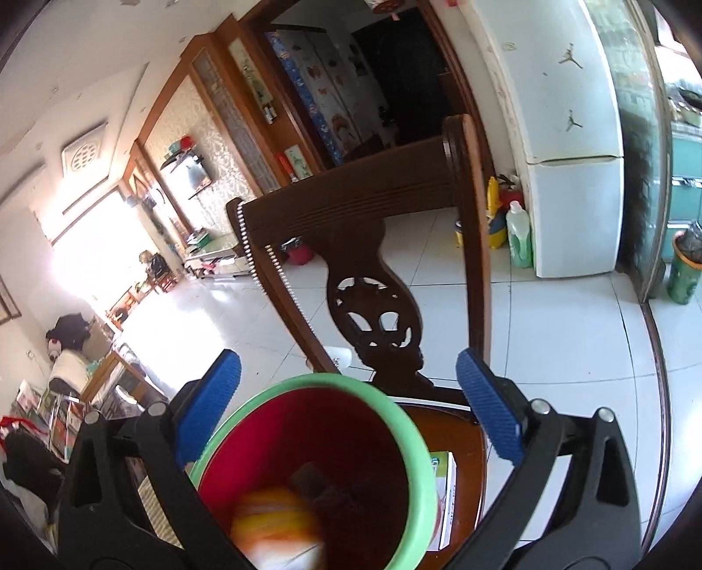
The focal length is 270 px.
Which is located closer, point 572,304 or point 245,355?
point 572,304

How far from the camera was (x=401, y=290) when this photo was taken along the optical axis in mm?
388

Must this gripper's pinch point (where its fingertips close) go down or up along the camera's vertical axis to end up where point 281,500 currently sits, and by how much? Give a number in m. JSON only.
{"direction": "down", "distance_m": 0.251}

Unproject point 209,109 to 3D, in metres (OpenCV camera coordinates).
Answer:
(-1.255, -1.477, 1.838)

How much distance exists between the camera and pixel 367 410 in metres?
0.20

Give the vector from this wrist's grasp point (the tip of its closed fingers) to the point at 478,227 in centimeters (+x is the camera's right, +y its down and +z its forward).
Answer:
(14.0, -8.9, 14.2)

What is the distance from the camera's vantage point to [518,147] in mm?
958

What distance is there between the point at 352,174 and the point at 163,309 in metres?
4.17

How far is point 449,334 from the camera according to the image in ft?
3.81

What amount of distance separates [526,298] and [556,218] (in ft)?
1.34

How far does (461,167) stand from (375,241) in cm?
15.6

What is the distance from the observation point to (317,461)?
294 millimetres

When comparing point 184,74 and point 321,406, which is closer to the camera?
point 321,406

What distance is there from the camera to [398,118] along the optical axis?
3.09 metres

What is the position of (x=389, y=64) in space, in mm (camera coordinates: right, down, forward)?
(500, -2664, 2619)

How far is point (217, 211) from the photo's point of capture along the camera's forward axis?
9.521 ft

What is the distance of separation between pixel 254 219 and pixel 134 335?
4.31m

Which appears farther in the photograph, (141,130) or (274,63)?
(141,130)

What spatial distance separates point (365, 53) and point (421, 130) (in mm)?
1309

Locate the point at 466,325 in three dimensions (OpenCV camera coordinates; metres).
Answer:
(0.538, 0.232, 1.156)

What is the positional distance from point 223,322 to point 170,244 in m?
3.00

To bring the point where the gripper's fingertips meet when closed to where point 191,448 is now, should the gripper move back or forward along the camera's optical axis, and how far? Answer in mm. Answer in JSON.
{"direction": "back", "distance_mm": 67}

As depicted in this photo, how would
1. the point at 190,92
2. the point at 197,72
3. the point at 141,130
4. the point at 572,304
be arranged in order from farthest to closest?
the point at 141,130
the point at 190,92
the point at 197,72
the point at 572,304

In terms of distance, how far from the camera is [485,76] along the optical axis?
1058 mm

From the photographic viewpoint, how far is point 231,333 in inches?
78.18

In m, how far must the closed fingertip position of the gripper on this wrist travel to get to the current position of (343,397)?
0.12

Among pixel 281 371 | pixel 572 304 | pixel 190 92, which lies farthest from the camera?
pixel 190 92
